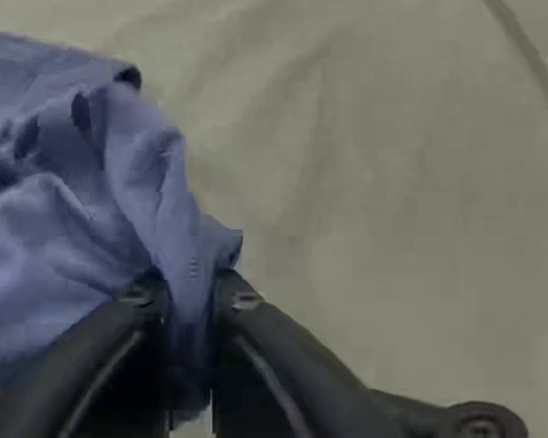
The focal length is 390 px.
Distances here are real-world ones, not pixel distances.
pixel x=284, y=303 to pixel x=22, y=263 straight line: 10 cm
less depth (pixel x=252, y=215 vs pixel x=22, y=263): Pixel x=22, y=263
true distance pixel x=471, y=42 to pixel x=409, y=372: 27 cm
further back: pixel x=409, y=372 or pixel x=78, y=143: Pixel x=409, y=372
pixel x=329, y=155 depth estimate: 20 cm
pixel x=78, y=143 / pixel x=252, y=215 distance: 8 cm
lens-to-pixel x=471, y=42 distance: 28 cm
